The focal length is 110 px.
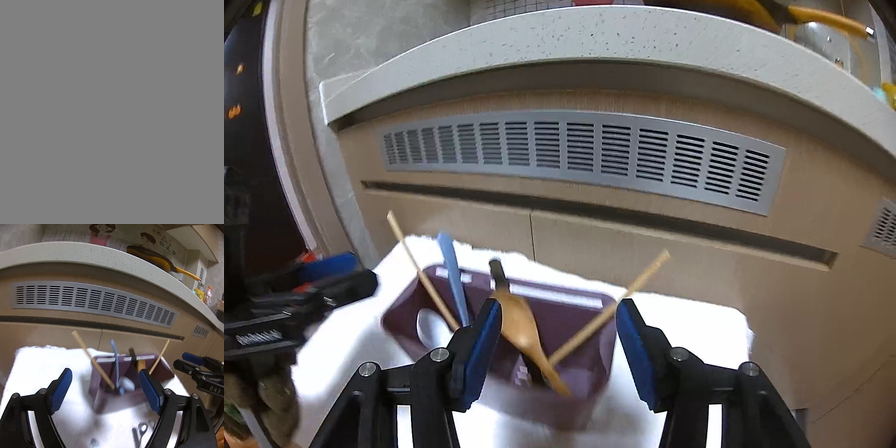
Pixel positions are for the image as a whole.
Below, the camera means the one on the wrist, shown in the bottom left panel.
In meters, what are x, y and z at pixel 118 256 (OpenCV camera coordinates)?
(0.018, -0.193, 0.204)

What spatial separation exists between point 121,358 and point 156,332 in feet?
0.81

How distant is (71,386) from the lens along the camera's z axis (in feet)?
0.77

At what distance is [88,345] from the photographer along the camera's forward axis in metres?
0.35

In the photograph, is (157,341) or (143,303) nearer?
(143,303)

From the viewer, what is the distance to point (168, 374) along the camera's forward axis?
22.9cm

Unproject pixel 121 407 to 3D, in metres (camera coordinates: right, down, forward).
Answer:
(0.023, 0.156, 0.193)

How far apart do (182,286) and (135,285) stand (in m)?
0.18

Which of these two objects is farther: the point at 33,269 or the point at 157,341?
the point at 157,341

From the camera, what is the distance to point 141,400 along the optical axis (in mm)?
214

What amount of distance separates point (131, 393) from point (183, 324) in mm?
425

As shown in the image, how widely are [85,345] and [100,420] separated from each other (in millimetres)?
240

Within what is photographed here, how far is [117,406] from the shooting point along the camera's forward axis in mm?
182

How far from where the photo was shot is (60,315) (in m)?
0.27

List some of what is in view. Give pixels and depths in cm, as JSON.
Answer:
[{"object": "dark-handled utensil", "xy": [132, 355], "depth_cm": 22.5}, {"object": "vent grille", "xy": [94, 301], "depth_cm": 27.9}, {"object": "stone counter", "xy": [70, 257], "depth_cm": 17.8}, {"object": "white cloth", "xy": [44, 367], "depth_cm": 24.9}, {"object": "purple utensil holder", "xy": [107, 401], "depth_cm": 14.8}, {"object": "yellow pan", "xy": [156, 258], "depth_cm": 39.5}]

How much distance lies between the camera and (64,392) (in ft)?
0.28

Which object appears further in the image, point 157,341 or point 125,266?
point 157,341

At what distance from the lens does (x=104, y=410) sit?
177 millimetres
